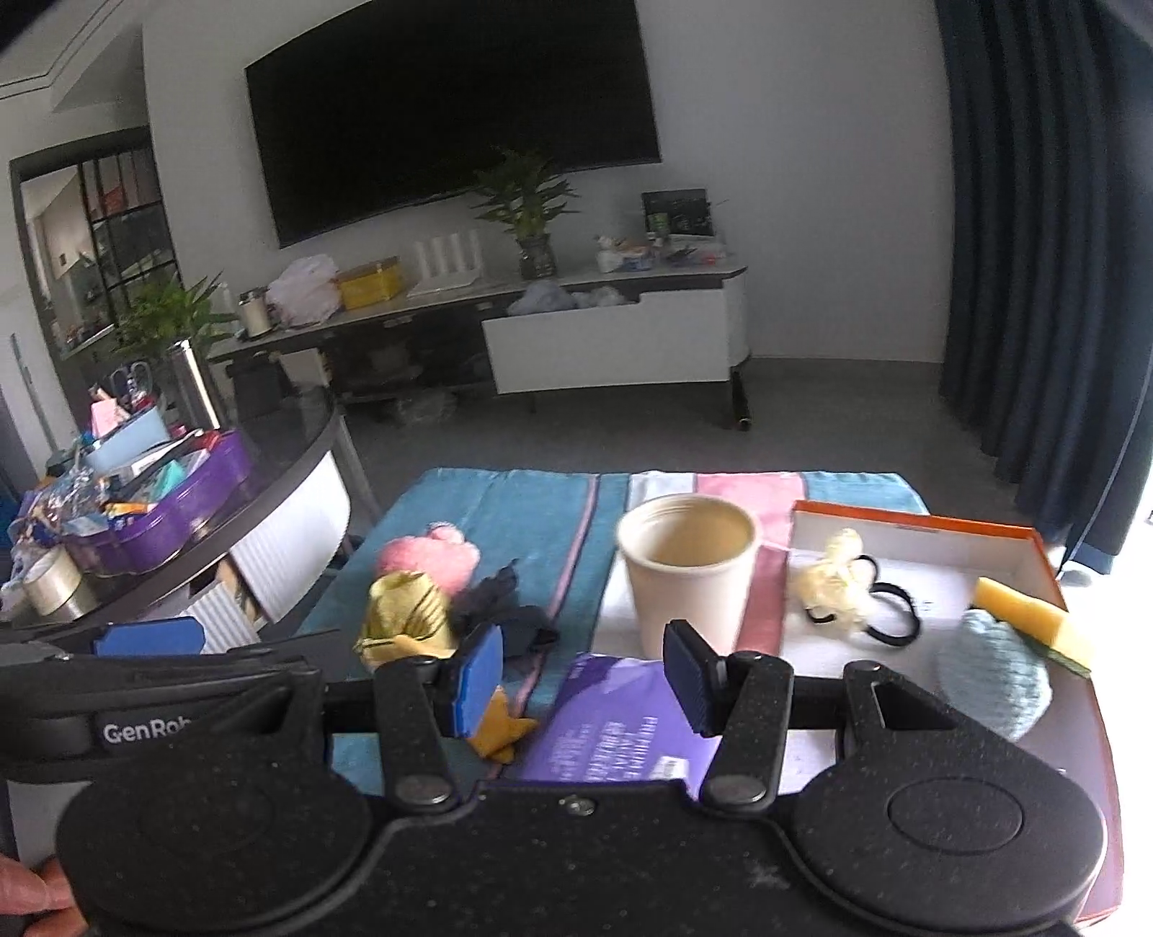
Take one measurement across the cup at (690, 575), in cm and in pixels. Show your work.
Actual size ≈ 7.1 cm
Edge pixels: (629, 579), (753, 571)
Apparent size = √((753 - 629)² + (579 - 571)²) = 124 px
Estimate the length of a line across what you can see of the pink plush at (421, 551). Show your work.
Actual size ≈ 7.5 cm
Edge pixels: (389, 542), (475, 568)
Apparent size = √((475 - 389)² + (568 - 542)²) = 90 px
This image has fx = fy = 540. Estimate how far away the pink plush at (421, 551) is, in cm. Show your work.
Distance = focal length × actual size / apparent size = 540 × 7.5 / 90 = 45.0 cm
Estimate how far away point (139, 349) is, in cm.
67.9
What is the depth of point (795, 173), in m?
1.199
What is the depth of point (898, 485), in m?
0.483
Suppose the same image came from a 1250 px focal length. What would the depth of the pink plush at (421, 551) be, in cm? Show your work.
Distance = focal length × actual size / apparent size = 1250 × 7.5 / 90 = 104.2 cm
